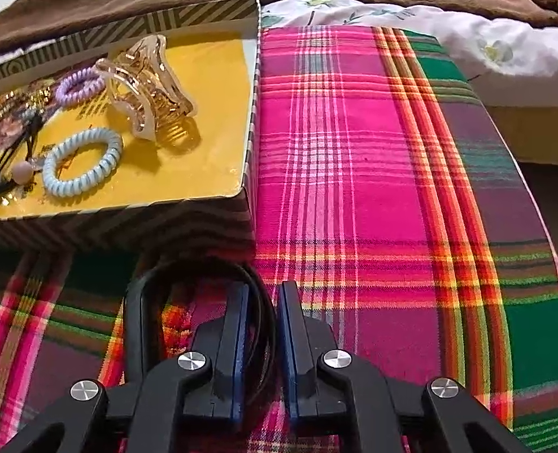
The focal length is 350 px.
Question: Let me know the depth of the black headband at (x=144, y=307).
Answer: 12.0 cm

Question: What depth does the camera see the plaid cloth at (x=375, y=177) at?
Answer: 16.5 cm

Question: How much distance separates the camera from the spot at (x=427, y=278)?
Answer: 13.2 cm

